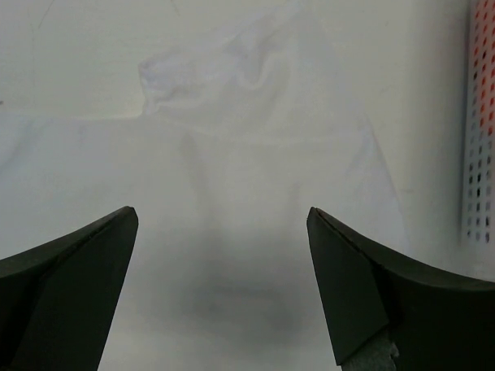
(1) how far is the spot at (243, 70) off the gripper centerline, left or right? Tell me briefly.
Solution: Best guess: 0.012 m to the right.
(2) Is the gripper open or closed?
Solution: The gripper is open, with its two dark fingers spread apart.
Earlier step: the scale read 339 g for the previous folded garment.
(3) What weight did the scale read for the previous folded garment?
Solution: The scale read 339 g for the previous folded garment.
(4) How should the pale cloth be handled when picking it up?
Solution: Pinch a raised fold or edge of the fabric and lift it slowly so it doesn't slip or bunch up.
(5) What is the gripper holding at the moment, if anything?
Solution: Nothing
(6) How far ahead along the tool axis is the spot at (243, 70) from the TCP? Tell me briefly.
Solution: Something like 0.163 m.
